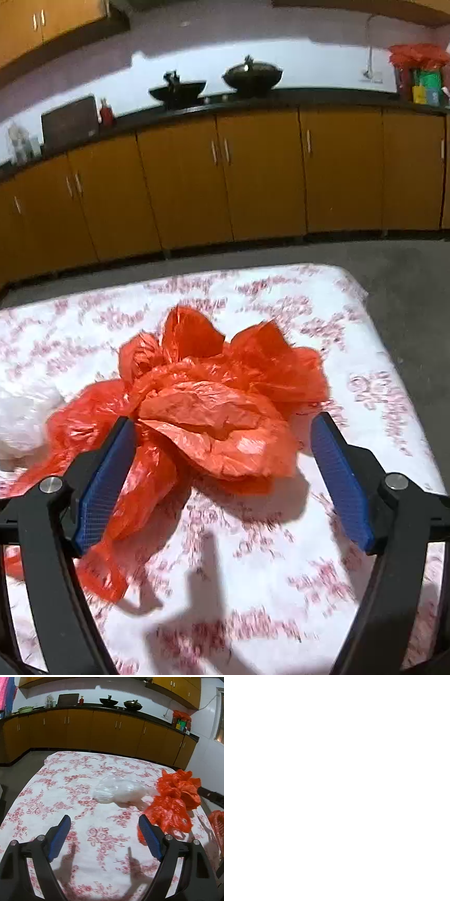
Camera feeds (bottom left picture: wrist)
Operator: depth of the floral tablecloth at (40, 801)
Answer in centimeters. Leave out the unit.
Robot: 18.7
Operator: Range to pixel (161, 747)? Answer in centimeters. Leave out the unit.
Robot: 155.3
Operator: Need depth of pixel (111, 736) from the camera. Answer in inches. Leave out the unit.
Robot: 57.0
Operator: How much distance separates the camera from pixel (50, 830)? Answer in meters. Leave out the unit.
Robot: 0.077
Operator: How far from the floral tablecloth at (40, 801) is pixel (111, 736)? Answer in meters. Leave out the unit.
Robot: 1.508
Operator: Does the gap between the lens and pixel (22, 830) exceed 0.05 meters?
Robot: yep
